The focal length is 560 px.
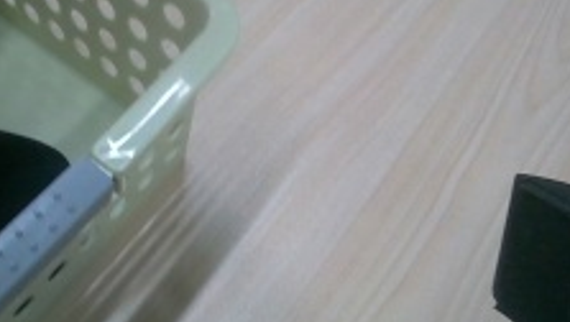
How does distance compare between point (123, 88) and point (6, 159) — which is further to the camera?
point (123, 88)

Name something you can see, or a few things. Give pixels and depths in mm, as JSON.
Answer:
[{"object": "grey handle strip", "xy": [47, 231], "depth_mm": 117}]

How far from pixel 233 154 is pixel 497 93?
5.25 inches

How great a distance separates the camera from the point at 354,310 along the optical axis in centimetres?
21.4

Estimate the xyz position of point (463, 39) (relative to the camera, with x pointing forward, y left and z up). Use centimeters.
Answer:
(30.0, -8.8, 6.1)

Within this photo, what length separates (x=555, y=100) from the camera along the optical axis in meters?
0.290

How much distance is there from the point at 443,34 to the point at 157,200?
6.77 inches

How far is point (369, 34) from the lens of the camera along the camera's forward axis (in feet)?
0.947

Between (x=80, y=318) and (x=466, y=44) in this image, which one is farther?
(x=466, y=44)

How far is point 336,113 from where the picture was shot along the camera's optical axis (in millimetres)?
259

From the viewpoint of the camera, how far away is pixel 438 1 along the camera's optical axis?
0.311m

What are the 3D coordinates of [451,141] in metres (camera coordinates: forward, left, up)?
(0.264, -0.072, 0.009)

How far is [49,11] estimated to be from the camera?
0.214 metres

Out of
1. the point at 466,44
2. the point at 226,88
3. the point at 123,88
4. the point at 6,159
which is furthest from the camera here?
the point at 466,44

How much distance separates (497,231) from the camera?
0.245 metres

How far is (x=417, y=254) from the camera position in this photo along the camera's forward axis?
0.761 feet

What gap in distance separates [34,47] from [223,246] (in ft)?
0.412
